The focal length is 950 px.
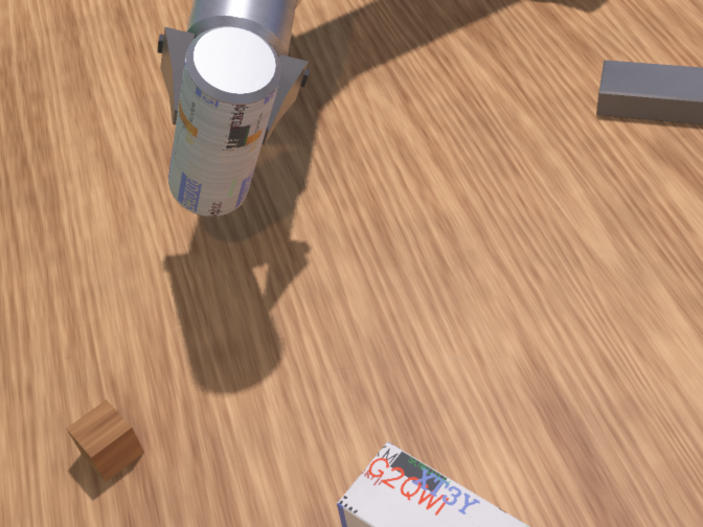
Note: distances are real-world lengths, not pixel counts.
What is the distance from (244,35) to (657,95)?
1.132 feet

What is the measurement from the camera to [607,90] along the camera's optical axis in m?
0.727

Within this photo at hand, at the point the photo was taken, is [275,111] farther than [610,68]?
No

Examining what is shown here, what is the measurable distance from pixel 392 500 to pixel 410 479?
0.015 m

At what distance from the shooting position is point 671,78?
729mm

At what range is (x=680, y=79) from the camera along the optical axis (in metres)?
0.727

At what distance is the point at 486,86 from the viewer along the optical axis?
0.784 metres

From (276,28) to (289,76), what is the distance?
1.27 inches

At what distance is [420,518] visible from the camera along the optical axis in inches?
19.36

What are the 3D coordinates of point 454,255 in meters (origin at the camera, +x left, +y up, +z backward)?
(-0.072, 0.005, -0.661)

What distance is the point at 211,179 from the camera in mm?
584

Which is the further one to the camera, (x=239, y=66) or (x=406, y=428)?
(x=406, y=428)

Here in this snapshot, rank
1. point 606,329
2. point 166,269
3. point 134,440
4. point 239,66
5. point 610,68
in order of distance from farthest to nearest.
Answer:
point 610,68 → point 166,269 → point 606,329 → point 134,440 → point 239,66

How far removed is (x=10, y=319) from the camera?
0.663 metres

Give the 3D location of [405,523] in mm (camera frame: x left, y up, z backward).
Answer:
(-28, -134, -491)

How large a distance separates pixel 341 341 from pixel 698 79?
0.349 meters

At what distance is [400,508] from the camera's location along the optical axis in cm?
49.6
